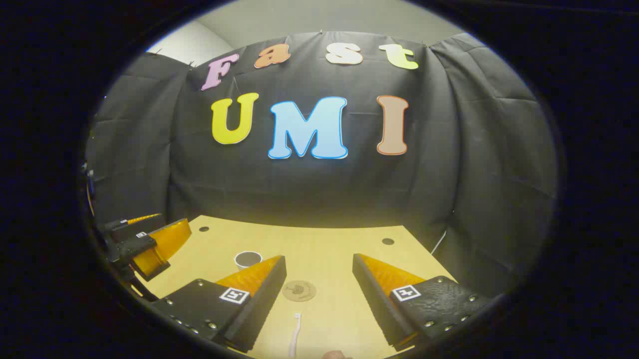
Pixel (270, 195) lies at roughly 74.4 cm from the camera.
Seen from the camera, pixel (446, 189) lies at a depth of 61.8 cm.
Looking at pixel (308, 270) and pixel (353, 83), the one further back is pixel (353, 83).
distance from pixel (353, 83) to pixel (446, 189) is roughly 73.7 cm
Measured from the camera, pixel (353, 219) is 72.9 cm away.
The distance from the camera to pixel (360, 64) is 57.2 cm.
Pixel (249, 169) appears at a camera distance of 73.5 cm.
